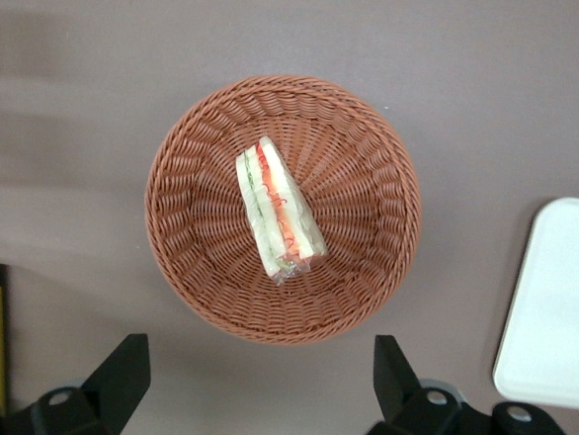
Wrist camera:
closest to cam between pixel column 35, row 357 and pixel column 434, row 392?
Pixel column 434, row 392 sits closer.
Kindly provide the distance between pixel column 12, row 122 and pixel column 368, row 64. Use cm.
Roughly 42.0 cm in a straight line.
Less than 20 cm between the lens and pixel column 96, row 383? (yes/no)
yes
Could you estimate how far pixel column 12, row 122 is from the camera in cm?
45.5 cm, roughly.
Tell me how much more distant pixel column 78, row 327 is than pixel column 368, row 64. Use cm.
Approximately 9.4 cm.
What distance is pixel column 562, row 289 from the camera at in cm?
It's 45.9 cm away.
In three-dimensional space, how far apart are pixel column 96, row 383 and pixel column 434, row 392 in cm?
The distance is about 9.7 cm.
